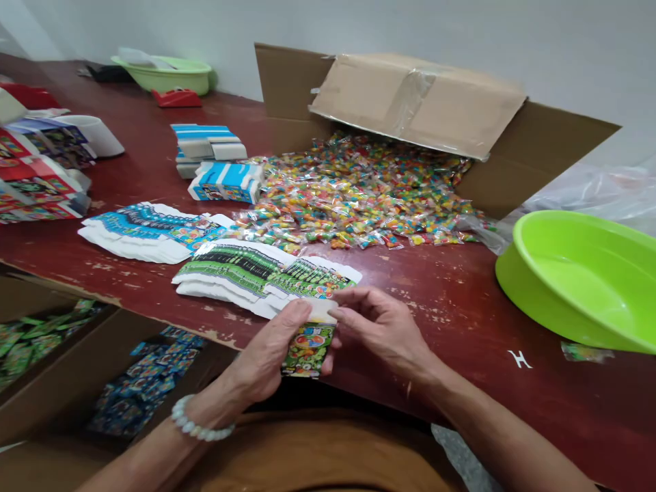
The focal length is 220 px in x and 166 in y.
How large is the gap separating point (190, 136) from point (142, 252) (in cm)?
34.2

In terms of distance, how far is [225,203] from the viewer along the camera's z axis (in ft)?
1.75

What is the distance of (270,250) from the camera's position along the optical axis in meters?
0.40

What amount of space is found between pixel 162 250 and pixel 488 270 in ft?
2.07

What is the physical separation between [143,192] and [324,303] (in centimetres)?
56.2

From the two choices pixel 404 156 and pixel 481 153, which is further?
pixel 404 156

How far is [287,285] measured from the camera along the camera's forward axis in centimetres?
35.5

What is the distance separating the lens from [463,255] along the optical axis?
0.46 meters

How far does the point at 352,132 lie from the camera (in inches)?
22.96

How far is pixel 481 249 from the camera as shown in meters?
0.48

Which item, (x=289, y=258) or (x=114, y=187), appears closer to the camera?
(x=289, y=258)

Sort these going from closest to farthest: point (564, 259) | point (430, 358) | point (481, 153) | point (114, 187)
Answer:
point (430, 358)
point (481, 153)
point (564, 259)
point (114, 187)

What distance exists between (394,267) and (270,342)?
0.29 m

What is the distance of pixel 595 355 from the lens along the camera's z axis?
31.1 centimetres

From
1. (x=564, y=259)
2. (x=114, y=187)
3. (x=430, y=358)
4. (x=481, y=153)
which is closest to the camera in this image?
(x=430, y=358)

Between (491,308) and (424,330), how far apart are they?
15.3 cm

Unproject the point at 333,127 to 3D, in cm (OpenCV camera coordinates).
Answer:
(1.8, -43.8, 59.8)

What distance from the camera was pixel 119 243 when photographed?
402 millimetres

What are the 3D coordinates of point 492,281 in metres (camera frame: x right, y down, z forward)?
(0.340, 0.099, 0.412)

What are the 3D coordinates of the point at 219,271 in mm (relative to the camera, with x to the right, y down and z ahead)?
(-165, 53, 357)

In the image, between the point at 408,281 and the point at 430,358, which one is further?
the point at 408,281

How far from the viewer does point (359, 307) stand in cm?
27.6

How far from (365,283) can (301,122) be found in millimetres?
569
